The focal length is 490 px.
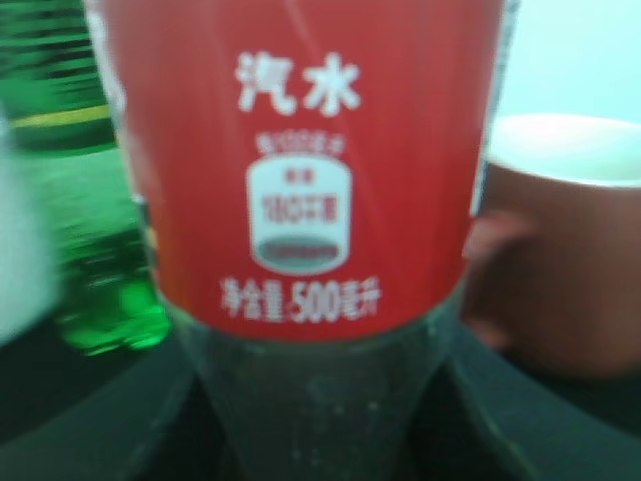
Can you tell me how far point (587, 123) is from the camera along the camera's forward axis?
0.808ft

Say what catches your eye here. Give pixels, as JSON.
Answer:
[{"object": "reddish-brown mug", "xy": [571, 251]}, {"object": "cola", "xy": [309, 169]}]

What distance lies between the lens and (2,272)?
19.8 centimetres
